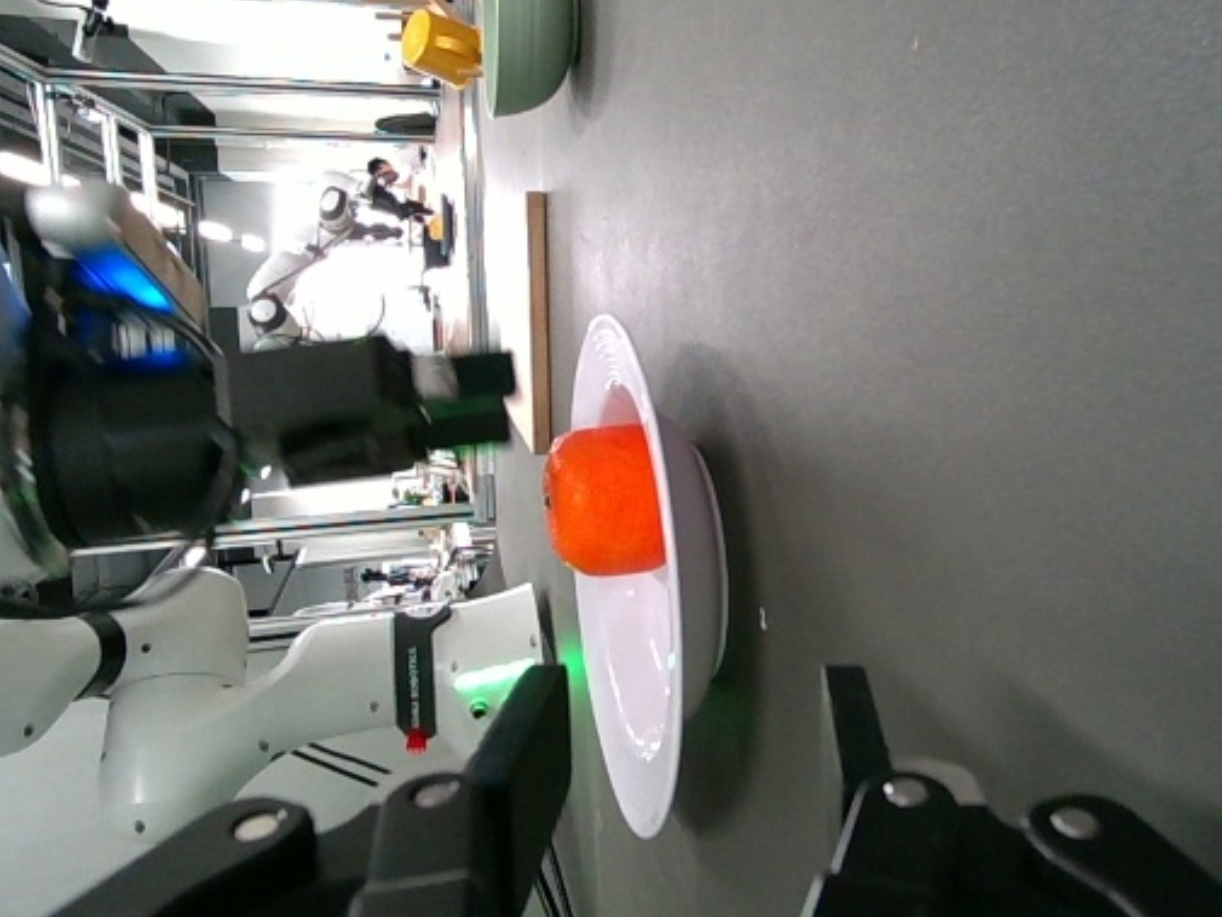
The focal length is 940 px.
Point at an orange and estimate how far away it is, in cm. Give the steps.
Position in the image: (598, 480)
Opposite edges: (591, 428), (611, 574)
Size in pixels = √((611 − 591)² + (574 − 428)²) = 147 px
Physical size ≈ 6.3 cm
Depth = focal length × physical size / size in pixels = 940 × 6.3 / 147 = 40.3 cm
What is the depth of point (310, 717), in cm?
86.6
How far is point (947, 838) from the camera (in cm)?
10.8
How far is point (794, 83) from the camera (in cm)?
28.5
